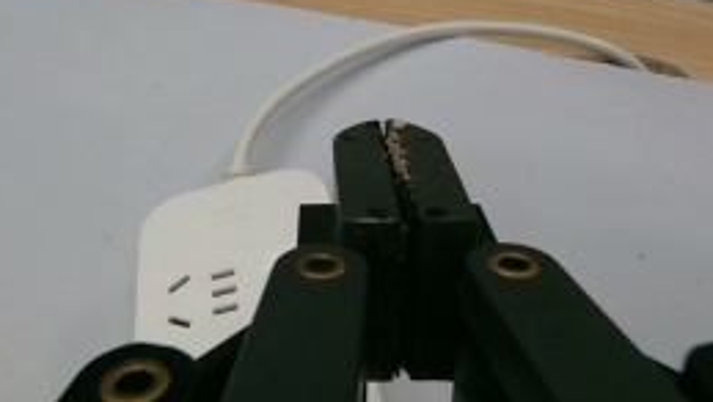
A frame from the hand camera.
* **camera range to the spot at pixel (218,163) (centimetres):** 27
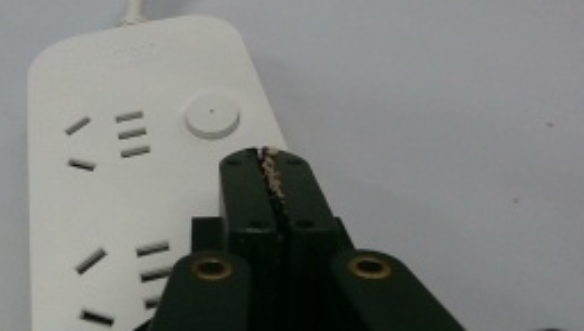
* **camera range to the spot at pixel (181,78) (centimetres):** 14
